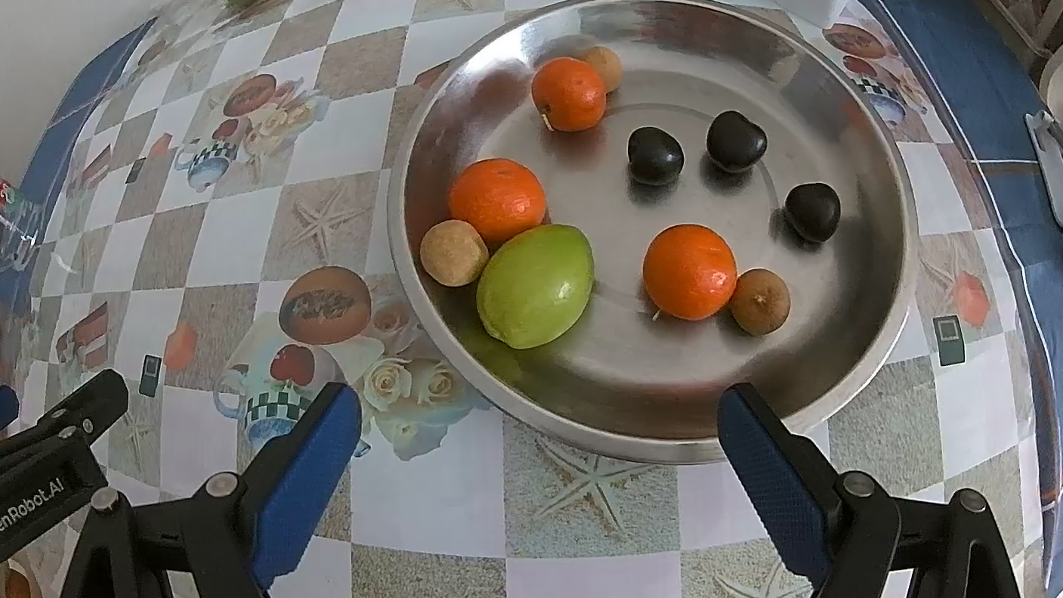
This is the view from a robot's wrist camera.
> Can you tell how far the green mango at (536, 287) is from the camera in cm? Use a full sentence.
In this image, the depth of the green mango at (536, 287) is roughly 15.8 cm.
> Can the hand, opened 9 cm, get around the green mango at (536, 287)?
Yes.
